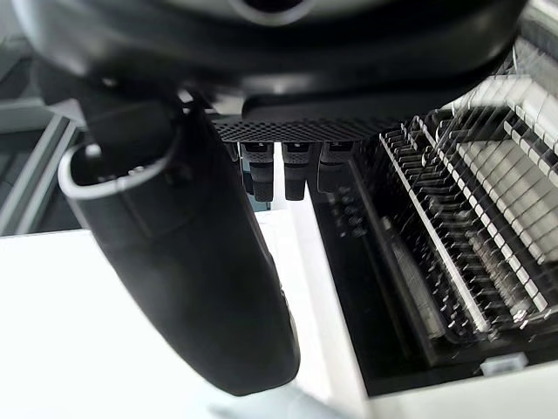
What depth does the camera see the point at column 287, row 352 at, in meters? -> approx. 0.087 meters
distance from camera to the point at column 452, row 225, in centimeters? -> approx. 47.4 centimeters
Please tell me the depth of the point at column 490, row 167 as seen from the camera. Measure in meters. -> approx. 0.532 meters
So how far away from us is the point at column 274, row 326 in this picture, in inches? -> approx. 2.9 inches
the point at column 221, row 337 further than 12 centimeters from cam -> no
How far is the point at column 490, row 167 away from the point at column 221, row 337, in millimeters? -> approx. 647 millimeters
